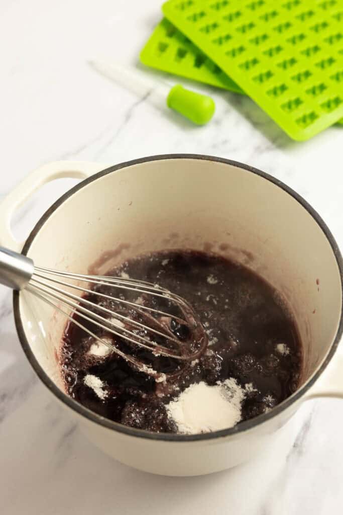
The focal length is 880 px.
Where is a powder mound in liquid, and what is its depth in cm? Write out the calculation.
Location: (207, 407)
Opposite edges: (169, 416), (244, 396)
Apparent span = sqrt((244 - 169)^2 + (416 - 396)^2) = 78 px
True span ≈ 4.5 cm
Distance = focal length * true span / apparent span = 880 * 4.5 / 78 = 50.8 cm
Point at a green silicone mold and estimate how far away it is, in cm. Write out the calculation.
Location: (183, 58)
Opposite edges: (149, 38), (242, 92)
Apparent span = sqrt((242 - 149)^2 + (92 - 38)^2) = 108 px
True span ≈ 8.4 cm
Distance = focal length * true span / apparent span = 880 * 8.4 / 108 = 68.4 cm
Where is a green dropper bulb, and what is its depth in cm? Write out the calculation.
Location: (191, 104)
Opposite edges: (168, 93), (212, 115)
Apparent span = sqrt((212 - 168)^2 + (115 - 93)^2) = 49 px
True span ≈ 3.7 cm
Distance = focal length * true span / apparent span = 880 * 3.7 / 49 = 66.4 cm
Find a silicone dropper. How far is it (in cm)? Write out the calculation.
Location: (160, 92)
Opposite edges: (90, 62), (213, 114)
Apparent span = sqrt((213 - 90)^2 + (114 - 62)^2) = 134 px
True span ≈ 10.2 cm
Distance = focal length * true span / apparent span = 880 * 10.2 / 134 = 67.0 cm
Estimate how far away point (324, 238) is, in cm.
48.7
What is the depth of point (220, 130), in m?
0.664
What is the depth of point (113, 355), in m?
0.529
